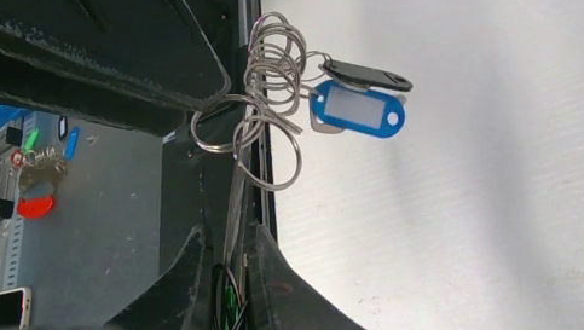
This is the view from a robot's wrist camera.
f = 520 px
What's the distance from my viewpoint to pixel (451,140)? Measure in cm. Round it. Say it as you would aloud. thirty-six centimetres
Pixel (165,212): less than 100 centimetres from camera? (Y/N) Y
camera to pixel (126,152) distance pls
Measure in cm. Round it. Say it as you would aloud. sixty-one centimetres
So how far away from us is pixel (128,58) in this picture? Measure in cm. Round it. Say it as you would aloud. fourteen centimetres
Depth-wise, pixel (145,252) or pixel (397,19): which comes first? pixel (397,19)
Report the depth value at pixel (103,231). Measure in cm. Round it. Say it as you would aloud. sixty centimetres
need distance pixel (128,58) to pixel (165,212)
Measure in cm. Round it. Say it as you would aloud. forty-one centimetres
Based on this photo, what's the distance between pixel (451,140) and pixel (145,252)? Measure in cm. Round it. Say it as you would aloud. thirty-three centimetres
